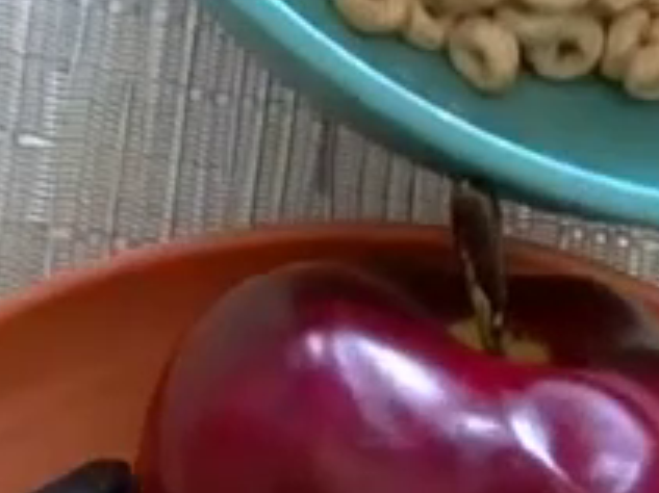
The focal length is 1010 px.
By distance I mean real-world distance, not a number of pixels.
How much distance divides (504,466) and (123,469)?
4.2cm

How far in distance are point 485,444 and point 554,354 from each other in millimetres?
13

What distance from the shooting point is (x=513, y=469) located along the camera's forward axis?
0.08 metres

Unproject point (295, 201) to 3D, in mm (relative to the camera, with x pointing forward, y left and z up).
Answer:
(159, 5, 7)

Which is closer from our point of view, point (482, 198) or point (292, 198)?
point (482, 198)

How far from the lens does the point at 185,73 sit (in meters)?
0.16

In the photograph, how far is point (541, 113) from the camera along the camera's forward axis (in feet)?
0.49

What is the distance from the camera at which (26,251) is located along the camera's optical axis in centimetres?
15.2

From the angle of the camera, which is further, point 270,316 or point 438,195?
point 438,195

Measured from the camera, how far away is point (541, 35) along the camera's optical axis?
0.488ft

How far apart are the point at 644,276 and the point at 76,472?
104 millimetres

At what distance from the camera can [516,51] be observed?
0.495 feet

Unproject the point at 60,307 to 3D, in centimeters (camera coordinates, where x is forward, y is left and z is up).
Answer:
(12.1, 3.2, -0.7)

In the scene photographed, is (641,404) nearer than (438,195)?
Yes

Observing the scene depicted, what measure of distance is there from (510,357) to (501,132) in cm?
6.3

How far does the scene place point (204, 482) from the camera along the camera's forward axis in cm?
8.5

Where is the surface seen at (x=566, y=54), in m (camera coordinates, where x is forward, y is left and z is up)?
(0.153, -0.035, 0.028)

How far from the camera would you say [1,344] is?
0.393 ft

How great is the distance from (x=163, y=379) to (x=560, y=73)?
0.09 meters

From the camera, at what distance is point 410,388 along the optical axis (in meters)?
0.08

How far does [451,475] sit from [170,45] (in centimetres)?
9.9
